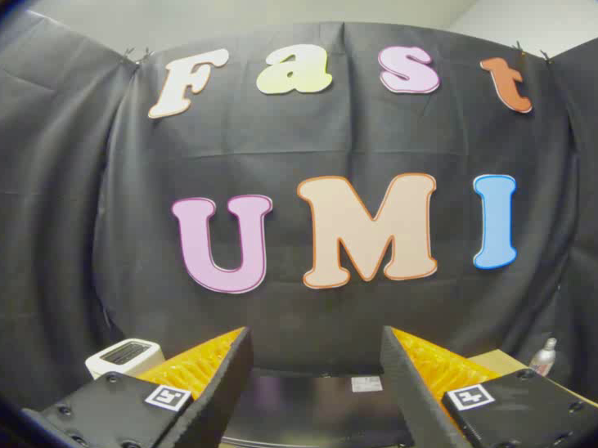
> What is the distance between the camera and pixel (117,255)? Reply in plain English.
That's 72.8 centimeters.
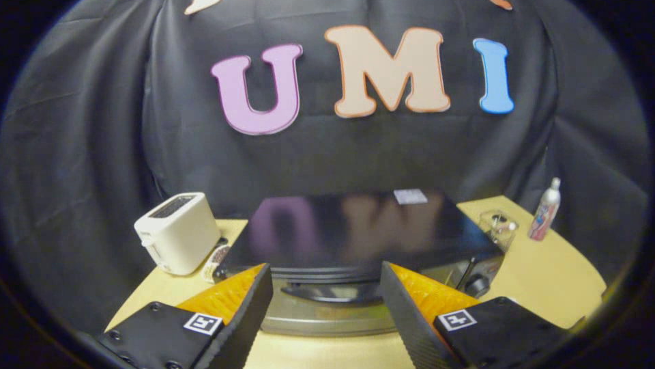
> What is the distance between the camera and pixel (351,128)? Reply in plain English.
That's 62.5 centimeters.
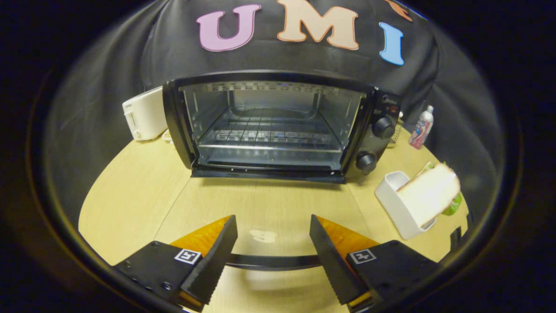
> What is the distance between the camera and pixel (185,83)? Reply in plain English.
That's 14.7 centimeters.
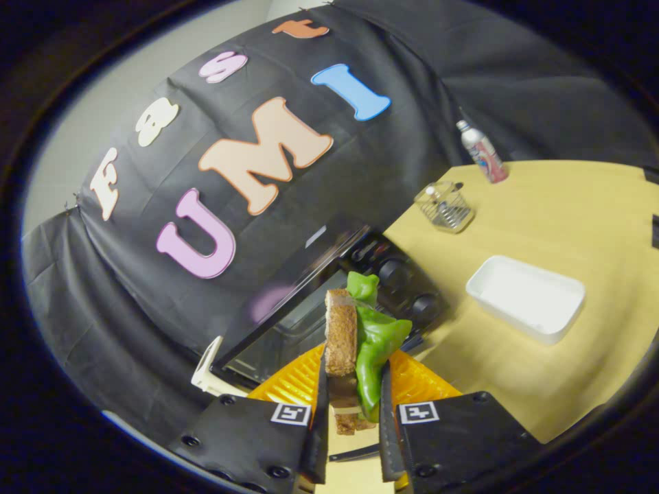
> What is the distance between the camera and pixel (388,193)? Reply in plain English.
That's 72.9 centimeters.
